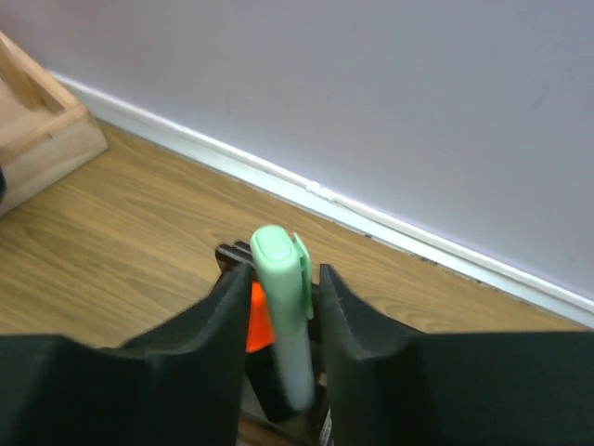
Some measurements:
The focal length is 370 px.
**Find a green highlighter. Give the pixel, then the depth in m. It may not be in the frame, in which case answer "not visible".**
(275, 255), 0.130 m

